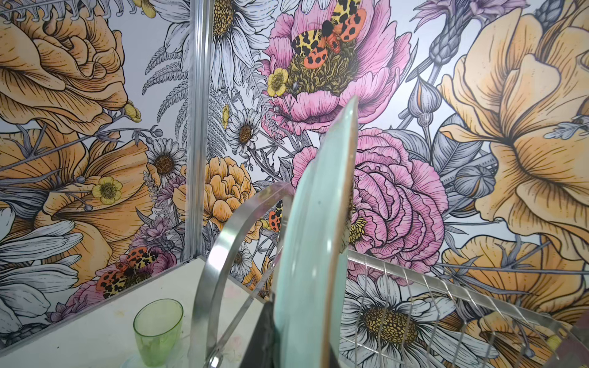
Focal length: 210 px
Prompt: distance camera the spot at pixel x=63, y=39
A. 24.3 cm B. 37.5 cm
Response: B

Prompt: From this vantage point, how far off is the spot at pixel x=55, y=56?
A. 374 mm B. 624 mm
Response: A

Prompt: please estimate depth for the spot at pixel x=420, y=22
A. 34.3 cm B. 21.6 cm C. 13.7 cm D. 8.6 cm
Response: A

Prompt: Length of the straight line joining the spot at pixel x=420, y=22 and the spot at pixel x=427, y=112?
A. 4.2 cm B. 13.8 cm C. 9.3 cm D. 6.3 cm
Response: B

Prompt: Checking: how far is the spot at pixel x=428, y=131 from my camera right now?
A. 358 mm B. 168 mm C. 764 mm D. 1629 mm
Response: A

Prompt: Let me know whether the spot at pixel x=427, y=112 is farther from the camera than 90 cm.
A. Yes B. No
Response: B

